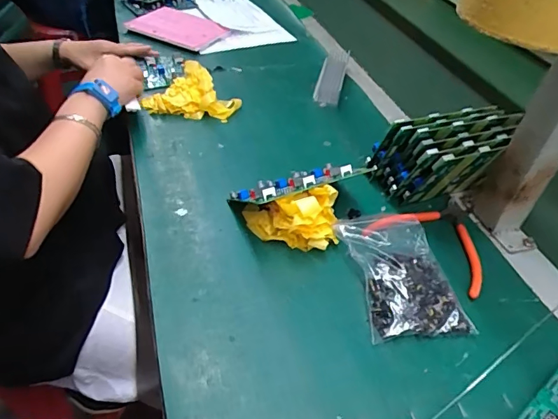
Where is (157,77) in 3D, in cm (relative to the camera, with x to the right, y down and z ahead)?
(-20.5, -22.3, 74.9)

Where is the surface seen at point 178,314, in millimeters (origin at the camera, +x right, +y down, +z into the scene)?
(-97, 101, 428)

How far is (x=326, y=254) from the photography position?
50.5cm

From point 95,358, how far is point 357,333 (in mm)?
412

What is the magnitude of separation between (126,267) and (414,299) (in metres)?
0.473

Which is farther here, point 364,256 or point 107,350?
point 107,350

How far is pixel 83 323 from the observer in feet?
2.054

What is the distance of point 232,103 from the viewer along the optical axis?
702 millimetres

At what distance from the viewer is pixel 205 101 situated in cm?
67.9

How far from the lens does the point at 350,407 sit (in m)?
0.384

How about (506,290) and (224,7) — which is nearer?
(506,290)

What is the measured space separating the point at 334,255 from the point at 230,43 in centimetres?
55.5

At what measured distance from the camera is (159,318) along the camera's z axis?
16.50 inches

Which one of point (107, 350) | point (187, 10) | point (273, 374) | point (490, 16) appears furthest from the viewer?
point (187, 10)

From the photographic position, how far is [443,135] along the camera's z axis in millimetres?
522

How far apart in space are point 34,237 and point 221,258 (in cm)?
19.8

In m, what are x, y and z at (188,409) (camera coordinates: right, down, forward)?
(-0.075, 0.165, 0.368)

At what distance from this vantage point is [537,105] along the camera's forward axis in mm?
466

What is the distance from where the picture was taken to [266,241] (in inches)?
20.21

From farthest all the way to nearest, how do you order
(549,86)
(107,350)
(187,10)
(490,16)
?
(187,10)
(107,350)
(549,86)
(490,16)

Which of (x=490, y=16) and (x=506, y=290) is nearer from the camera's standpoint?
(x=490, y=16)

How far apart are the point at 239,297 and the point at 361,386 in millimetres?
141

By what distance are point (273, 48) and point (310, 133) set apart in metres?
0.297
